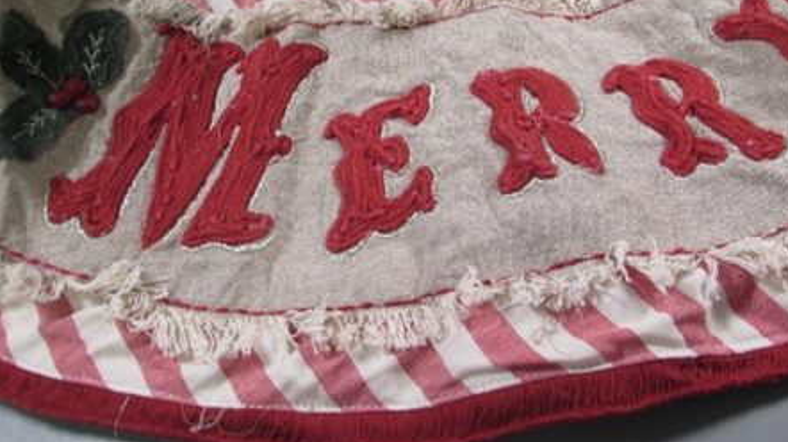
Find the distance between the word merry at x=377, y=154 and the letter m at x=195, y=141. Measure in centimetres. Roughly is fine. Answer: 9
